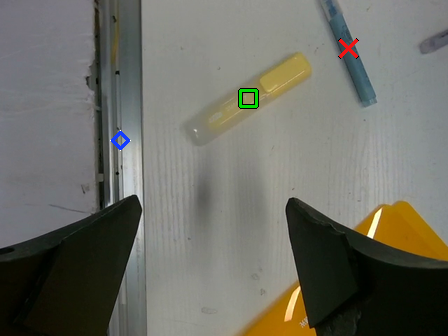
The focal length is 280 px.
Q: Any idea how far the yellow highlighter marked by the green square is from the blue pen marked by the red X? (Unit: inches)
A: 3.8 in
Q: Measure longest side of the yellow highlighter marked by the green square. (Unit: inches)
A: 4.6 in
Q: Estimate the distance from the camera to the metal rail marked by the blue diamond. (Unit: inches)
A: 10.1 in
